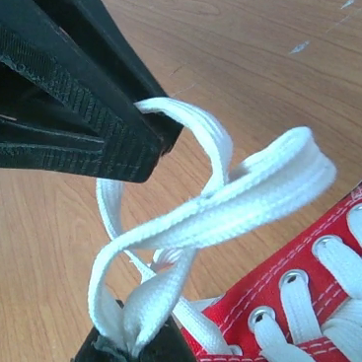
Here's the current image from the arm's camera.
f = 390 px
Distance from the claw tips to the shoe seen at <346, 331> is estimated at 4.8 cm.
